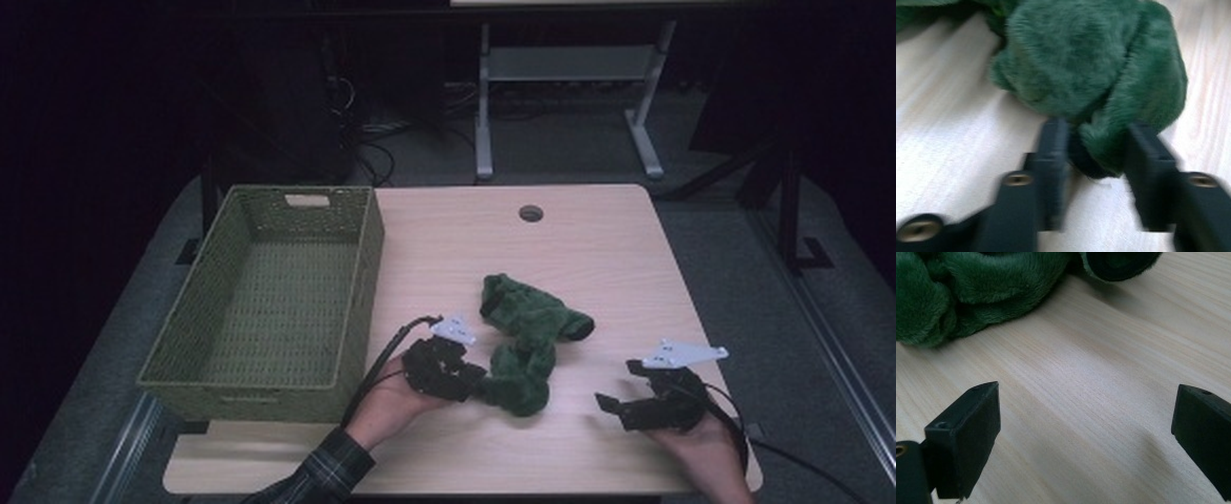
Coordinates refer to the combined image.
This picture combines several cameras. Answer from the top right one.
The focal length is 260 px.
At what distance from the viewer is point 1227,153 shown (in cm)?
16.8

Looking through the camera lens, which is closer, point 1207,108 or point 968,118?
point 968,118

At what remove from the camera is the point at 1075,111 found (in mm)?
100

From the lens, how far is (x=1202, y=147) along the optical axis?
0.165 meters

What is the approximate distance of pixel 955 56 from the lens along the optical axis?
0.153m

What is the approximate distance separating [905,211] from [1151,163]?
0.357 feet

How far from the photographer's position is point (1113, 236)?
0.431ft

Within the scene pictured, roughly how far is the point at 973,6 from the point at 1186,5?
178 mm

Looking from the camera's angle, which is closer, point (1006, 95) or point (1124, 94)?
point (1124, 94)

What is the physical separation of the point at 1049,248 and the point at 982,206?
0.124 ft

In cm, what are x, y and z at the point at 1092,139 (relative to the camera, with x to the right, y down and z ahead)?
(1.1, 0.5, 9.5)

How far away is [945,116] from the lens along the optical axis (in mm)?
138

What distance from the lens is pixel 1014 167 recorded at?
0.135 meters

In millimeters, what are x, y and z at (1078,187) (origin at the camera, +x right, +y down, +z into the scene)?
(8, 32, 138)

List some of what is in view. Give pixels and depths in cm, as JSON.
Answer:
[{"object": "table", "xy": [908, 146], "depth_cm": 12.8}, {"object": "cloth", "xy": [1087, 56], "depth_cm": 9.3}]

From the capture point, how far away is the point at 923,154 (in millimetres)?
128

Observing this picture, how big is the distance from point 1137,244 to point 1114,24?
0.107 metres

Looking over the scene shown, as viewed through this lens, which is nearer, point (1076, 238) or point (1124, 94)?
point (1124, 94)
